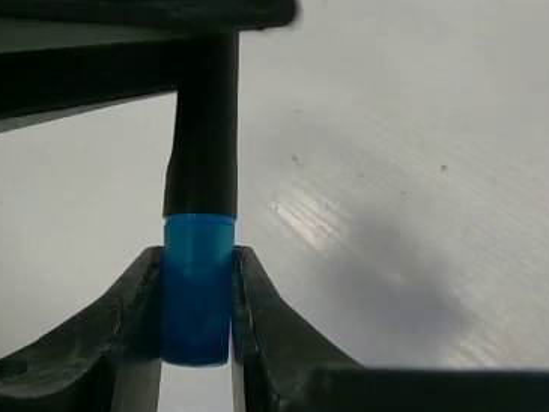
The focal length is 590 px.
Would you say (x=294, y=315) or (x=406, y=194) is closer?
(x=294, y=315)

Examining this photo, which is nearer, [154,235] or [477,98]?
[477,98]

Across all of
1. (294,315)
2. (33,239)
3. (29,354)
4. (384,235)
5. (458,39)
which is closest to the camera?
(29,354)

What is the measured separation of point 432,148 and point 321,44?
9.5 cm

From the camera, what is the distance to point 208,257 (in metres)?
0.126

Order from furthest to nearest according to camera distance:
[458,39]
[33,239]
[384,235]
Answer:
[33,239]
[458,39]
[384,235]

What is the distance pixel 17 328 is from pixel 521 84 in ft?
1.034

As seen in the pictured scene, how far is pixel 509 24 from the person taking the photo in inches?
12.14

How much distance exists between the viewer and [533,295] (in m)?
0.261

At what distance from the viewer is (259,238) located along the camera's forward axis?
31.7 centimetres

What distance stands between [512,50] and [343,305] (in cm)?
15.3

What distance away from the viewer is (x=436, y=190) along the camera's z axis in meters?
0.292

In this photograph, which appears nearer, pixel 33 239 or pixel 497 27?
pixel 497 27

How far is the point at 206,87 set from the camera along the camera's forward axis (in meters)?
0.141

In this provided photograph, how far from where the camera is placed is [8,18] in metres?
0.086

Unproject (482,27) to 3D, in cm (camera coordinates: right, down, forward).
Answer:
(10.7, -9.3, 31.3)

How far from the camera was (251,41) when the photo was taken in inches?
14.41

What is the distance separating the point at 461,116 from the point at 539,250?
7.5cm

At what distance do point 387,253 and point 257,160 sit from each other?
9.1cm

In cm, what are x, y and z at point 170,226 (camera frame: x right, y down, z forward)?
(-2.3, 0.4, 12.9)

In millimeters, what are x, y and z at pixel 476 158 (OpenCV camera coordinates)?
(96, -23, 290)

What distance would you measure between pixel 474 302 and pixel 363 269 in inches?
2.03

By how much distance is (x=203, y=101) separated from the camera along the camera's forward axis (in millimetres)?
139
